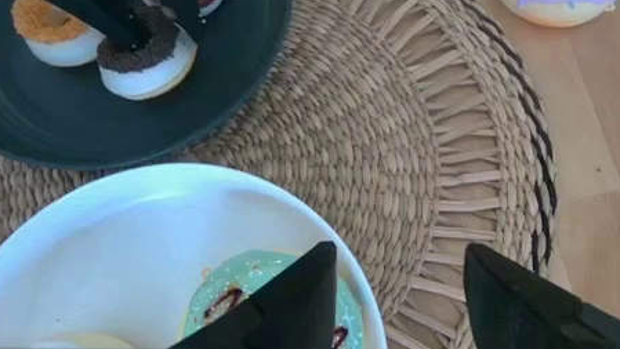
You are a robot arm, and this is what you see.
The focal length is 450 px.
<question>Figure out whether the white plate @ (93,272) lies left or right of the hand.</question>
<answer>Left!</answer>
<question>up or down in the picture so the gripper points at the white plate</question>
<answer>Looks like down.</answer>
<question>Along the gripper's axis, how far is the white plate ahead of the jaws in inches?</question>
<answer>3.9 in in the pointing direction.</answer>
